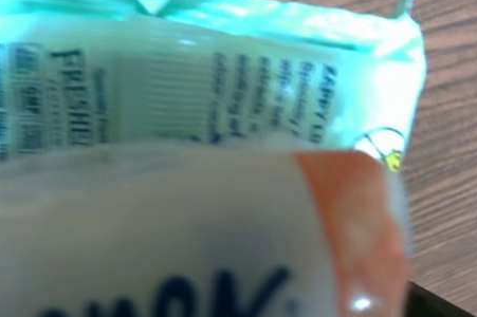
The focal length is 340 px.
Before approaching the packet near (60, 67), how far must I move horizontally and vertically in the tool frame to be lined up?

Left 5 centimeters, then up 5 centimeters

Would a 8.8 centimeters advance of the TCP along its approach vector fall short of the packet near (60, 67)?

Nope

